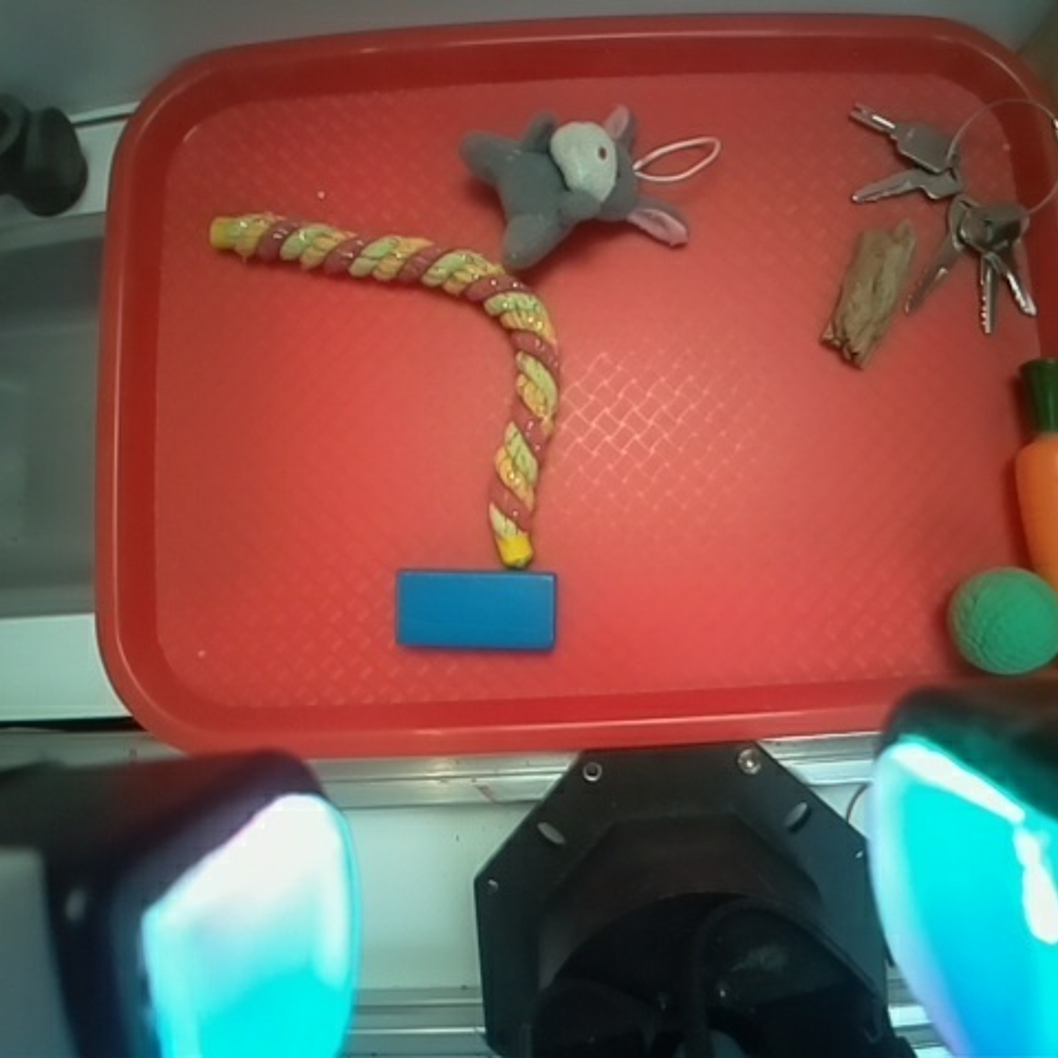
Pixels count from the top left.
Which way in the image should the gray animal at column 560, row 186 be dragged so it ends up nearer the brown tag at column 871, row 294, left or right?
right

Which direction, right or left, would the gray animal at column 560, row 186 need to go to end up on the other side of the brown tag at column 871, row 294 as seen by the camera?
right

